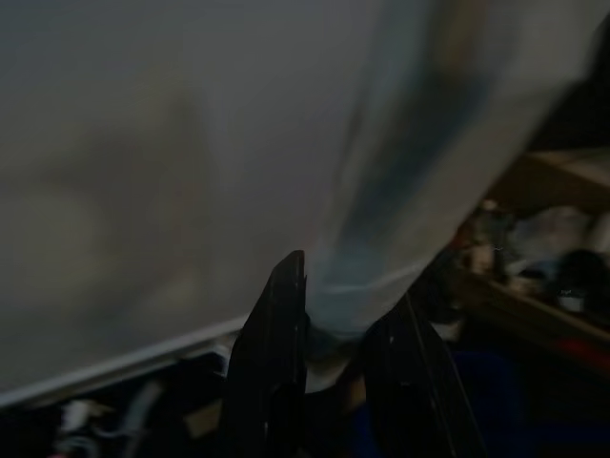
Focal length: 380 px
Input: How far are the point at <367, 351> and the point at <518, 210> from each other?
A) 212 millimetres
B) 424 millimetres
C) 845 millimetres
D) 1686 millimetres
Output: C
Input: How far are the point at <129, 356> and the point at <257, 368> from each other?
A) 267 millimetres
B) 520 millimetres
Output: B
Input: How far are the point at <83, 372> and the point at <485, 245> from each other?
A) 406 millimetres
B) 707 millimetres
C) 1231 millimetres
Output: B
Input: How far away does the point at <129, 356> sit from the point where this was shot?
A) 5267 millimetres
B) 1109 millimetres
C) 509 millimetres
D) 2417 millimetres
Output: C
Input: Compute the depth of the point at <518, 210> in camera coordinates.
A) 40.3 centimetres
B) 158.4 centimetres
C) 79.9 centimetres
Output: C
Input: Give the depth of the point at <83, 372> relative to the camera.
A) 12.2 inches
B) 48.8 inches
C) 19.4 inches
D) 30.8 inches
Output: C
